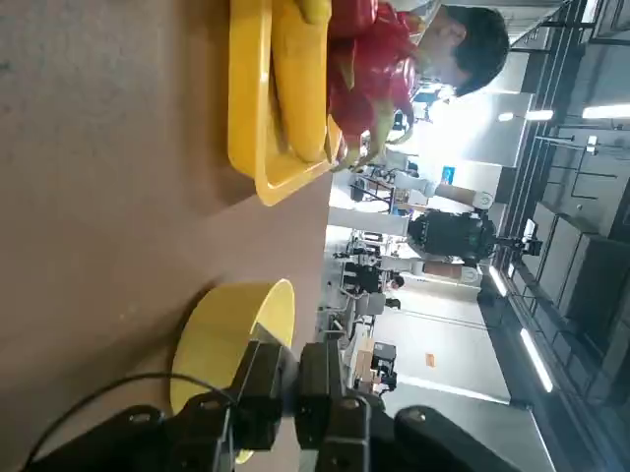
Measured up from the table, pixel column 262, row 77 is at 1.2 inches.
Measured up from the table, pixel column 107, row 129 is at 0.0 inches.
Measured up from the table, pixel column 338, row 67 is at 2.0 inches.
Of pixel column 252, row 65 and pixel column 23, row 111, pixel column 252, row 65 is higher.
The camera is 4.5 inches above the table.
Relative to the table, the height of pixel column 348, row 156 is 2.5 inches.
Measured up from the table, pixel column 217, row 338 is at 1.1 inches.
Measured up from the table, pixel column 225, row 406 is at 3.1 inches.
